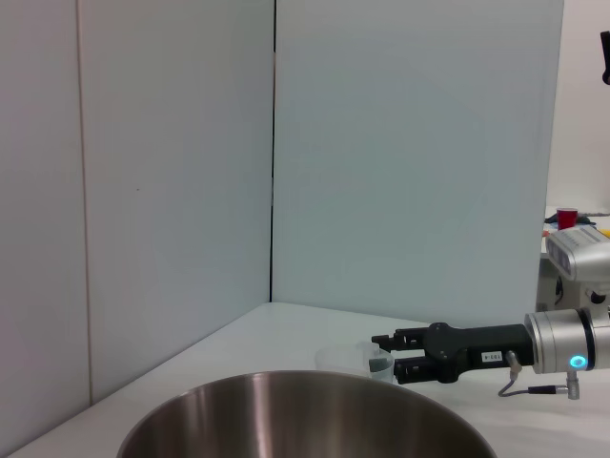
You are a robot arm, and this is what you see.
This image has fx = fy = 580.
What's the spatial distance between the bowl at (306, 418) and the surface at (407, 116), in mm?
About 528 mm

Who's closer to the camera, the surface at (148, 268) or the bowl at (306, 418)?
The bowl at (306, 418)

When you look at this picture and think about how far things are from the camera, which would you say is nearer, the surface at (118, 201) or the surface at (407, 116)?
The surface at (118, 201)

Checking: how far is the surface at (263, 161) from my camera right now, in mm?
About 895 mm

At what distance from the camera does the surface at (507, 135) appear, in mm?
About 792 mm

